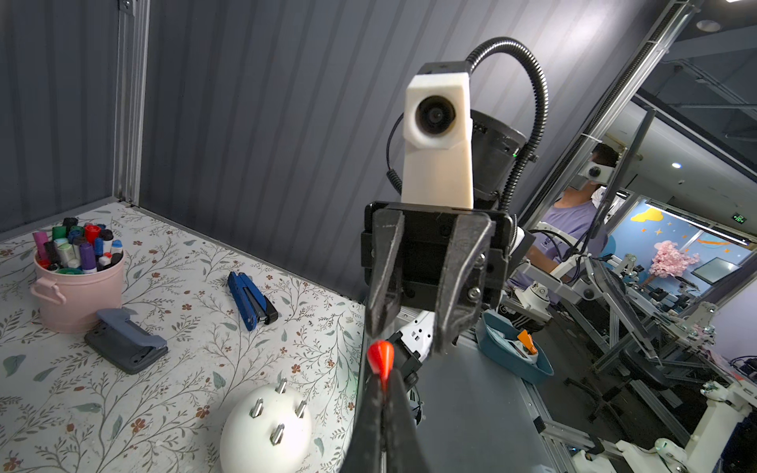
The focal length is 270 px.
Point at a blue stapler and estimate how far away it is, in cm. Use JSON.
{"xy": [251, 300], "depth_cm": 59.4}
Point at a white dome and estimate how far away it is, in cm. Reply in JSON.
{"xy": [265, 438], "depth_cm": 32.9}
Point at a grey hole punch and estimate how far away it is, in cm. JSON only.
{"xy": [126, 342], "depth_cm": 42.8}
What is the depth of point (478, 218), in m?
0.163
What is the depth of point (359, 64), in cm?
59.8
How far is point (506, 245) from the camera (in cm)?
18.4
